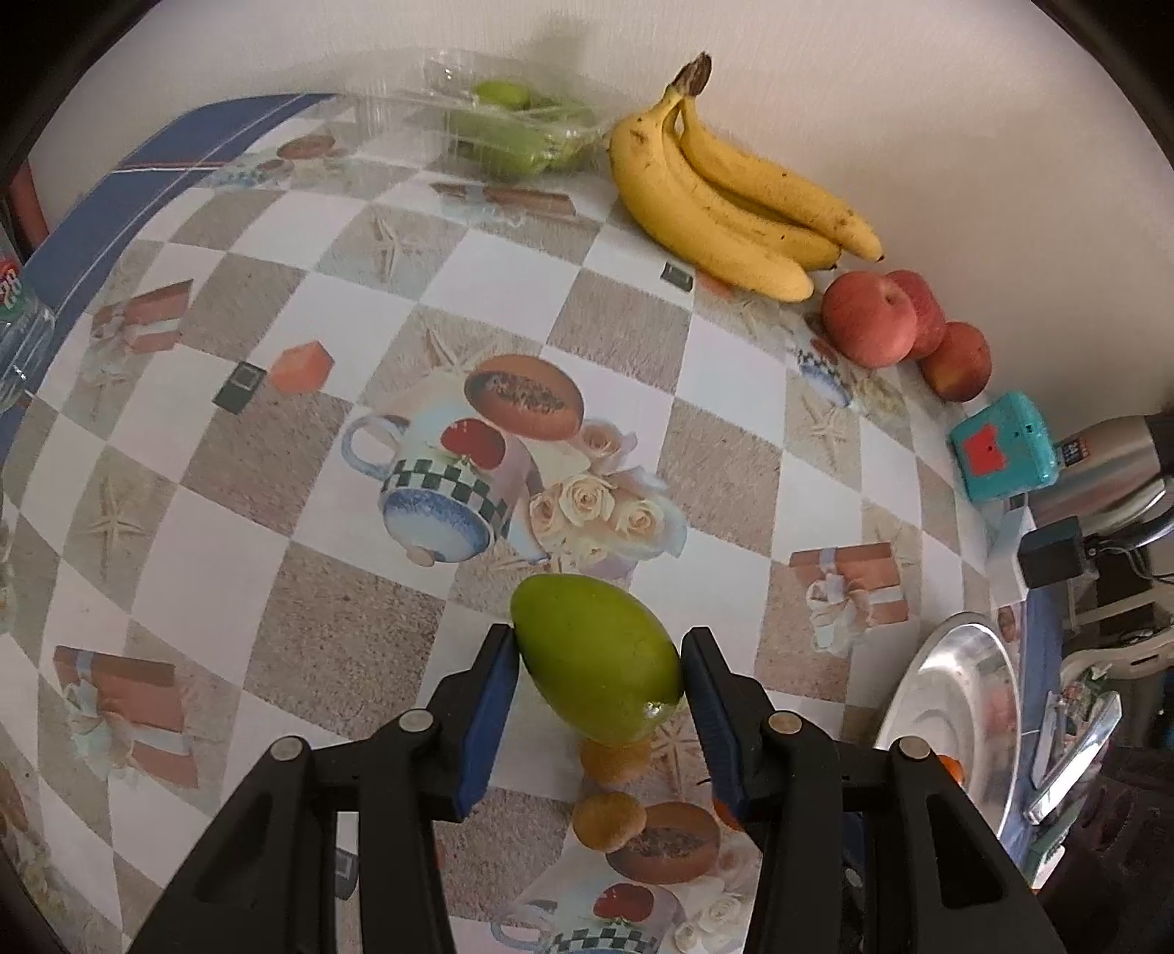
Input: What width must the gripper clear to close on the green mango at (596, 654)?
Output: 0.036 metres wide.
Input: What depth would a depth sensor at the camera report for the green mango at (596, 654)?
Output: I'd say 0.107 metres.
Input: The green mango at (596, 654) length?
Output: Around 0.052 metres long.
